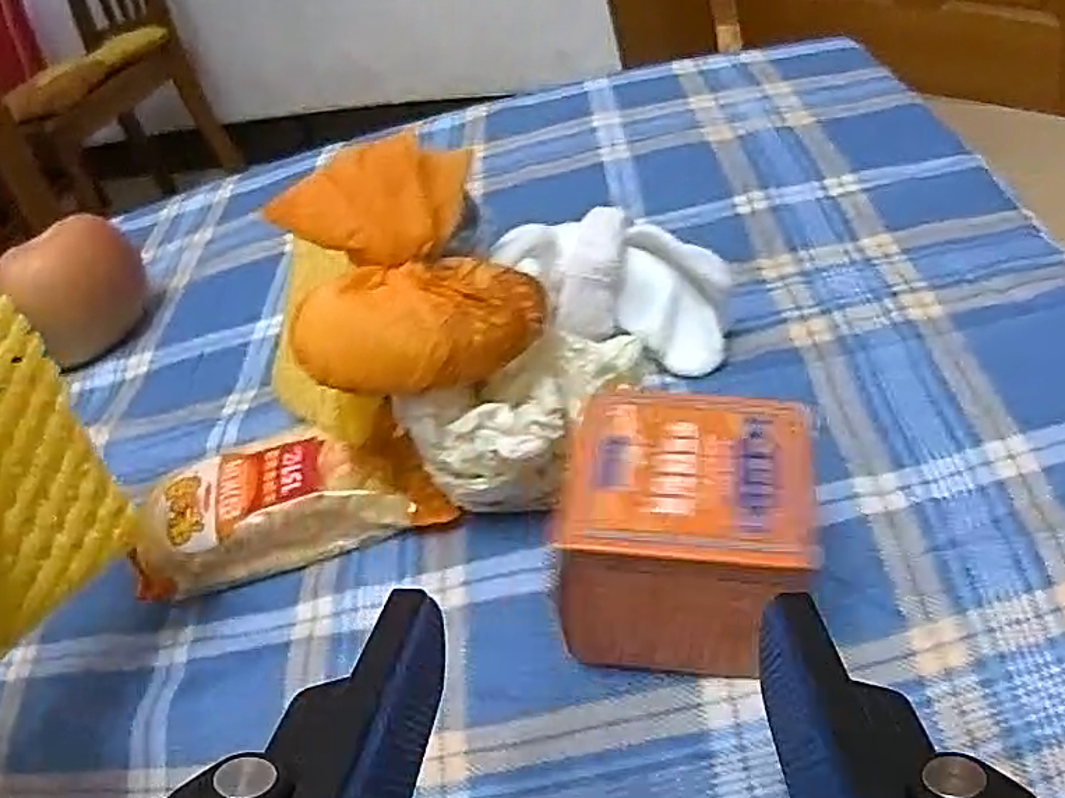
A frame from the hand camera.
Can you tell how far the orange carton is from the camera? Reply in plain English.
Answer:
Roughly 164 mm from the viewpoint.
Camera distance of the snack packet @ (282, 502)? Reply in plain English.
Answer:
I'd estimate 222 mm.
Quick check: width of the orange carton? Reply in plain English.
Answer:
I'd put it at 49 mm.
